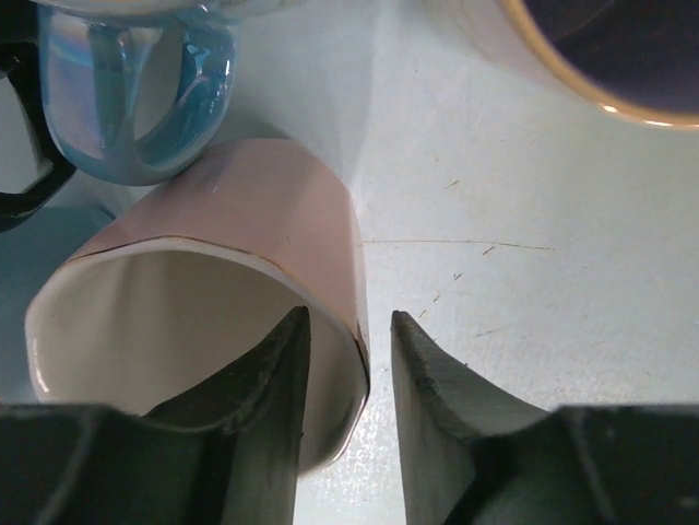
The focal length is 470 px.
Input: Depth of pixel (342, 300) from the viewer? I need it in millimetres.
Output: 107 millimetres
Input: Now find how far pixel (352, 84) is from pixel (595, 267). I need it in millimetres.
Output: 141 millimetres
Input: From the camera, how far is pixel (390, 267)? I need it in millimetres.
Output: 225 millimetres
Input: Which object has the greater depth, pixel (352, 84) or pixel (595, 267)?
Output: pixel (595, 267)
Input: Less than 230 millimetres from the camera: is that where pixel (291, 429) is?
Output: yes
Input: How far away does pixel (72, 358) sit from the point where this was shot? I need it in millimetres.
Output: 119 millimetres
